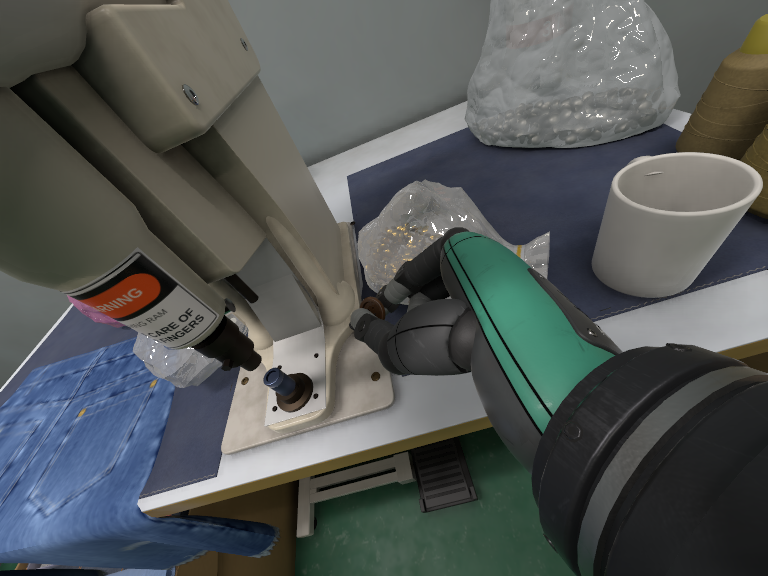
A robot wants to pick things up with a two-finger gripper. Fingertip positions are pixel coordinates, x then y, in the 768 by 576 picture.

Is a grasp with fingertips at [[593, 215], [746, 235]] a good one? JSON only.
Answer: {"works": true}

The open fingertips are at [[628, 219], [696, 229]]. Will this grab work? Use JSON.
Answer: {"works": false, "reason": "too_narrow"}

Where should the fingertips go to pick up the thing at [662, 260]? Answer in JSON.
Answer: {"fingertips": [[598, 205], [748, 225]]}

